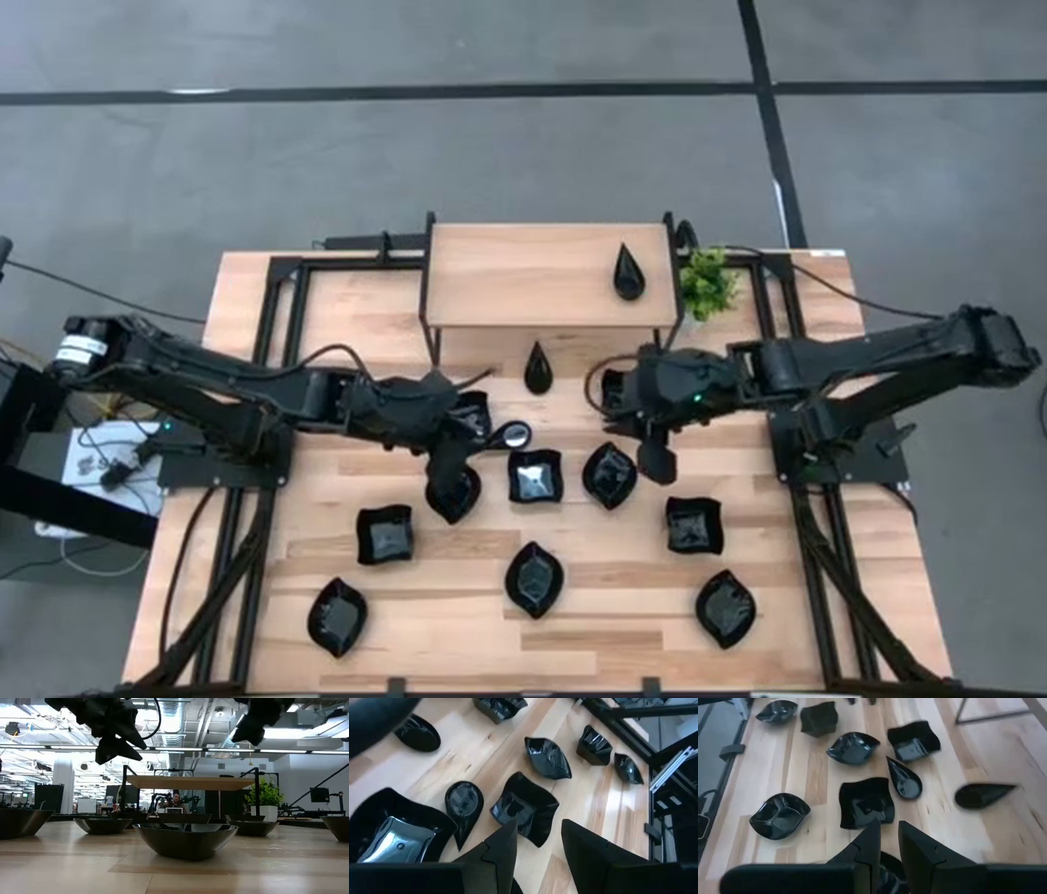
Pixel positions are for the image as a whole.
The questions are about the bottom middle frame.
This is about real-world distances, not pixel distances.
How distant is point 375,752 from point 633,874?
0.920 ft

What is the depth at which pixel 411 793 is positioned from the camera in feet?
0.705

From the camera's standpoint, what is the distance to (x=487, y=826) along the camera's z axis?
0.243 meters

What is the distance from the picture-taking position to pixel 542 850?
269 mm

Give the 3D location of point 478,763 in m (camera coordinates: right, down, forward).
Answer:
(-0.072, -0.054, 0.276)

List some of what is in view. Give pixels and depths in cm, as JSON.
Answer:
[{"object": "round-ended teardrop", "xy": [463, 801], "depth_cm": 23.3}, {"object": "square plate", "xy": [524, 806], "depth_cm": 27.6}]

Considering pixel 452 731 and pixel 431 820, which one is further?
pixel 452 731

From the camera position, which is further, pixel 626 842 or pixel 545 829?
pixel 626 842

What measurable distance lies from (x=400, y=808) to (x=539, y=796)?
7.13 inches

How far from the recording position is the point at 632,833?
0.388m

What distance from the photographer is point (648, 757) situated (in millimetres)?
539

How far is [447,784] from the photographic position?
0.240 meters

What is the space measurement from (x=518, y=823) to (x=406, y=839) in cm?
13.8

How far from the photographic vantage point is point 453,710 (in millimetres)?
292

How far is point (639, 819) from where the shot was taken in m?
0.420

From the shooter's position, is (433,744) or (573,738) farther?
(573,738)

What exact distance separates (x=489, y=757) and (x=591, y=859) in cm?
25.2

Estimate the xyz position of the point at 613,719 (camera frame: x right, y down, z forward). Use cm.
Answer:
(25.8, -22.9, 51.0)
